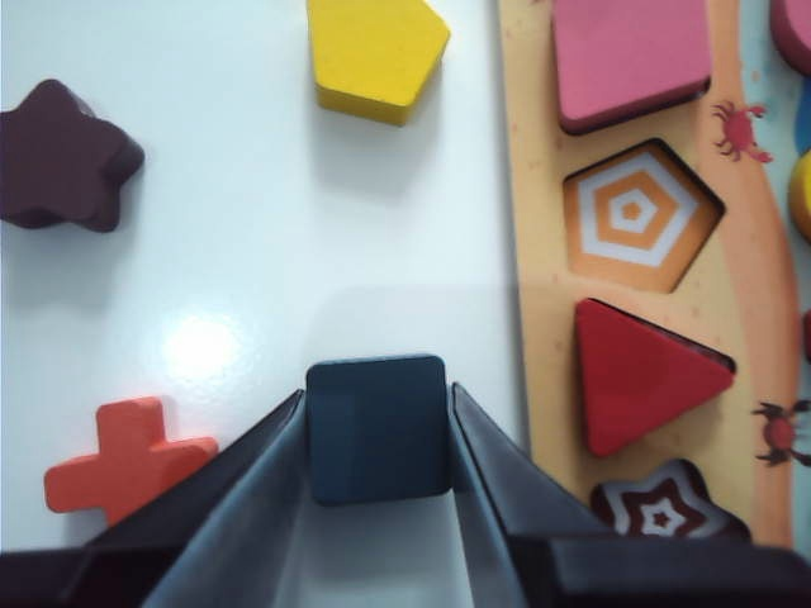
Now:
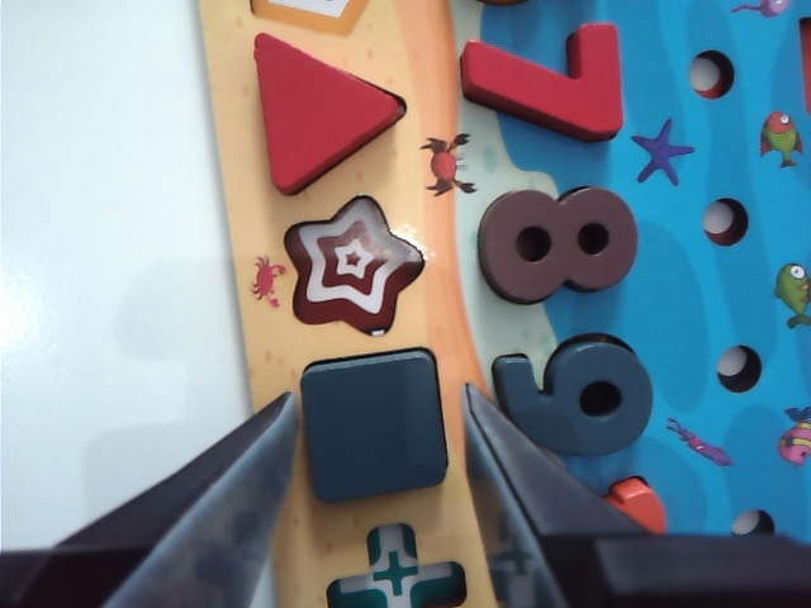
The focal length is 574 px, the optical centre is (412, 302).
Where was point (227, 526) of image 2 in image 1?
on the gripper
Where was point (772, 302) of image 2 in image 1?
out of view
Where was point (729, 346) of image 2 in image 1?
out of view
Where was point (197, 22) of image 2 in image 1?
[514, 276]
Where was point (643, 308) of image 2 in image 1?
out of view
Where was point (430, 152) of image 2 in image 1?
[768, 423]
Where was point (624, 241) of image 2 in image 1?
out of view
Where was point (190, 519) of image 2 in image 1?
on the gripper
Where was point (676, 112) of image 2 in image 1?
out of view
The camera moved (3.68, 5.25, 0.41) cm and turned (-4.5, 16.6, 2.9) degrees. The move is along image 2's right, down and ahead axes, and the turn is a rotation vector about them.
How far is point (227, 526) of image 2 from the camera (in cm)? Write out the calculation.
Same point in image 1: it moves with the camera, so can't triangulate
Depth ≈ 8.5 cm
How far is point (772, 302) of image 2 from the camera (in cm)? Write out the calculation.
Same point in image 1: out of view, so can't triangulate
Depth ≈ 15.7 cm
